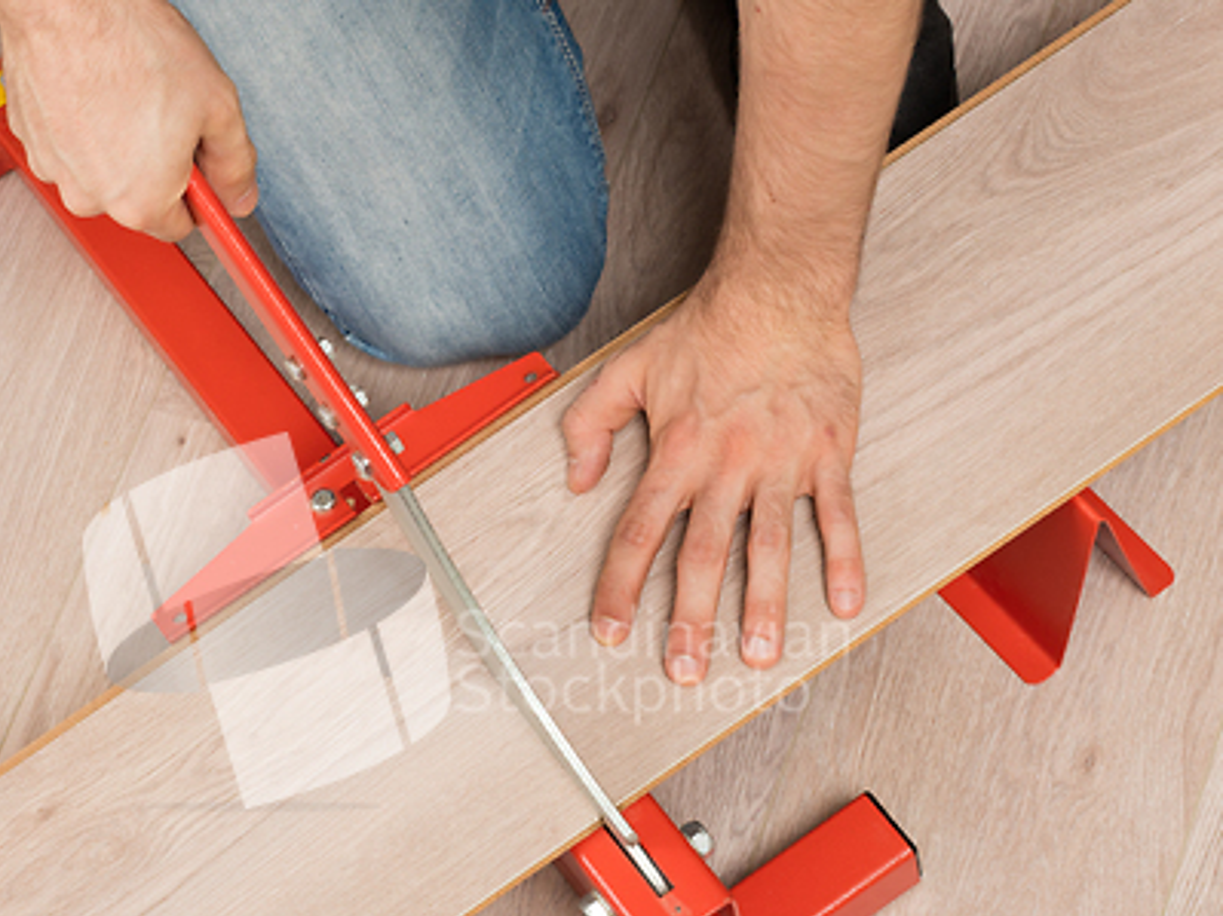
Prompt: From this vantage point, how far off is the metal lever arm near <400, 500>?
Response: About 0.941 m

